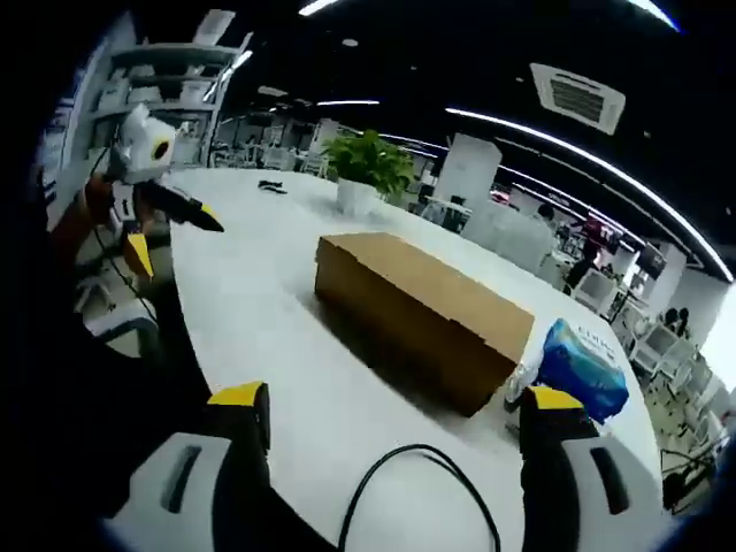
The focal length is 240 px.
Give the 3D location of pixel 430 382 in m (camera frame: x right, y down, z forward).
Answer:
(0.054, 0.122, 0.266)

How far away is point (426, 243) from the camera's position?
853mm

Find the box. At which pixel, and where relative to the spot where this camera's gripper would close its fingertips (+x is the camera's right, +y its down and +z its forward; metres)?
(420, 305), offset (0.026, -0.029, 0.122)

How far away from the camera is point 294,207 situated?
2.620 ft

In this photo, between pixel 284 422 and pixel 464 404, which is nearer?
pixel 284 422

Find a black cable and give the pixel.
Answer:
(416, 447)

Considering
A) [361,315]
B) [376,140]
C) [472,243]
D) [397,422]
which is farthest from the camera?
[472,243]

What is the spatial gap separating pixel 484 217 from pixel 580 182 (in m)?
5.25

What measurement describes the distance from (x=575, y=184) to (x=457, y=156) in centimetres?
304.6

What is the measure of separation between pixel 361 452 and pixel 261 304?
0.24m

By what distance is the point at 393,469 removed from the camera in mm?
165

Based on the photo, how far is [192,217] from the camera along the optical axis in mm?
235

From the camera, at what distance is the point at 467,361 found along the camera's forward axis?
0.23 m

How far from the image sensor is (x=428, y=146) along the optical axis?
529.7 cm

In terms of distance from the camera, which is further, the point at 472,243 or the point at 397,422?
the point at 472,243

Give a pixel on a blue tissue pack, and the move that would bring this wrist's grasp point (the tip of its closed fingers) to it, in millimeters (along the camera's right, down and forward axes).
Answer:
(581, 357), offset (206, 30, 65)

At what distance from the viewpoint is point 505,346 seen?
0.21 metres

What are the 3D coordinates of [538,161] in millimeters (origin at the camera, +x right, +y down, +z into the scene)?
(3600, -2770, 4329)

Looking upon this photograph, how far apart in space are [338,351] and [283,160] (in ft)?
18.11

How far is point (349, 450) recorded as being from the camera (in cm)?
17.4
